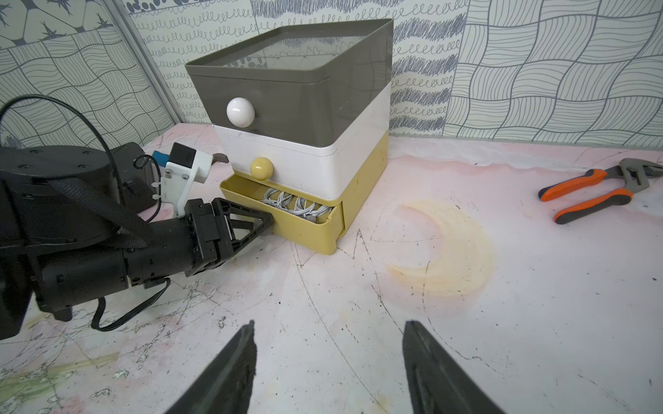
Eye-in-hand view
Depth-wise, which is further back, the point at (99,91) or the point at (103,287)? Tell me briefly.
Answer:
It would be the point at (99,91).
Depth-wise, which is further back, the point at (483,333) or the point at (78,155)? Tell me briefly.
Answer:
It would be the point at (483,333).
Depth-wise, which is further back, the drawer at (297,107) or the point at (213,347)? Tell me briefly.
Answer:
It would be the point at (213,347).
Depth-wise, which is further back, the point at (261,98) or the point at (316,186)? Tell me briefly.
Answer:
It would be the point at (316,186).
